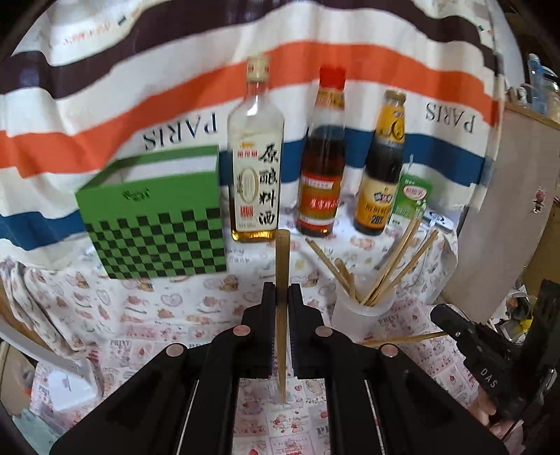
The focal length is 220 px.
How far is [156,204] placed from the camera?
190 millimetres

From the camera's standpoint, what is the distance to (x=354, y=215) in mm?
365

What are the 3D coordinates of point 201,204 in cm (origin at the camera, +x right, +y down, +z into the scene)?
(-7.7, -2.9, 20.4)

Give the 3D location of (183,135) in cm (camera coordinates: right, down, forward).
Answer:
(-14.5, -15.0, 28.1)

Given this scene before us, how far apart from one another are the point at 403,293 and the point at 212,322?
404 millimetres

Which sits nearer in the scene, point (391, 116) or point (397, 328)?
point (391, 116)

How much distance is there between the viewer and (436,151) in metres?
0.306

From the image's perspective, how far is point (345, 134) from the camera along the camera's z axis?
0.295 meters

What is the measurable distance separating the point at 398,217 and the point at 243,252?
0.969ft

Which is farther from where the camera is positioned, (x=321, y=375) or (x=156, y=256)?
(x=156, y=256)

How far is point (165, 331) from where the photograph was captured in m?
0.314

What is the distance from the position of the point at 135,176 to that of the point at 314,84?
0.297 m

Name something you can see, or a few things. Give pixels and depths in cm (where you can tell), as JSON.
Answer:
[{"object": "cup", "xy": [364, 308], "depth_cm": 27.4}, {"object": "cloth", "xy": [140, 315], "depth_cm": 29.5}, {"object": "striped curtain", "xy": [105, 70]}, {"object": "green box", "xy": [154, 224], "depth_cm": 20.0}, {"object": "carton", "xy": [411, 196], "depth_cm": 33.8}]

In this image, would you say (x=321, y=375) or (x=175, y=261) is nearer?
(x=321, y=375)

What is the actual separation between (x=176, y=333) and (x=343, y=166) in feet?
1.254

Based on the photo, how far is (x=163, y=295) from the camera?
282mm

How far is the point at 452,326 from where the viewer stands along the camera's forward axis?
5.30 inches

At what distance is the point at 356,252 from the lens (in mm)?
332
